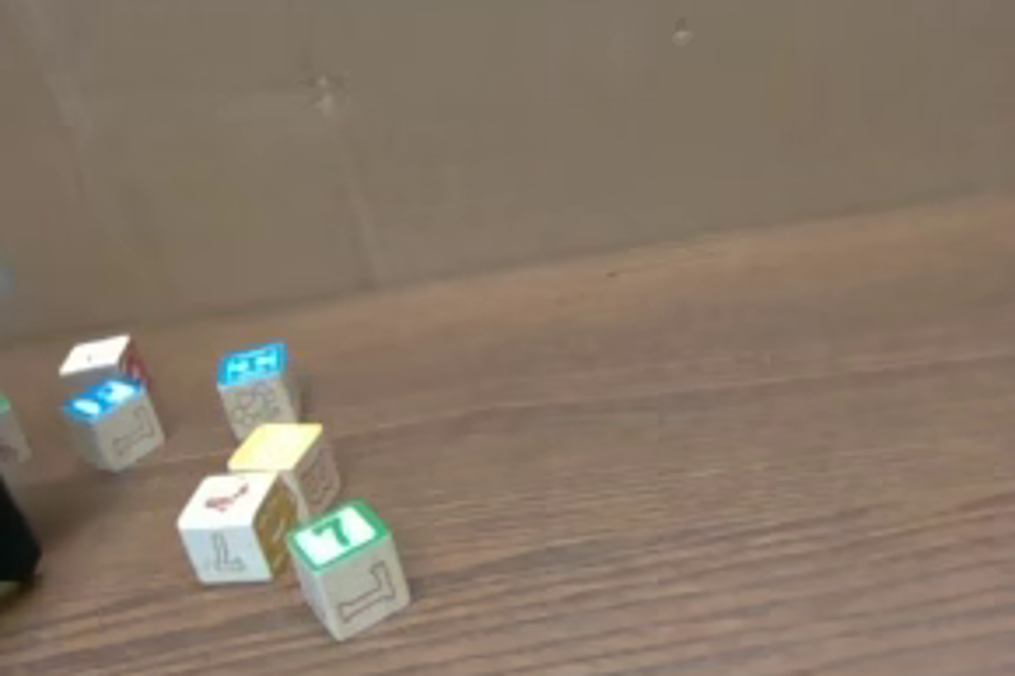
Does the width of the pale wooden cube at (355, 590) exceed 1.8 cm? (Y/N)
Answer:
Y.
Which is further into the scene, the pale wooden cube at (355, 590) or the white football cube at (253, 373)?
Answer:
The white football cube.
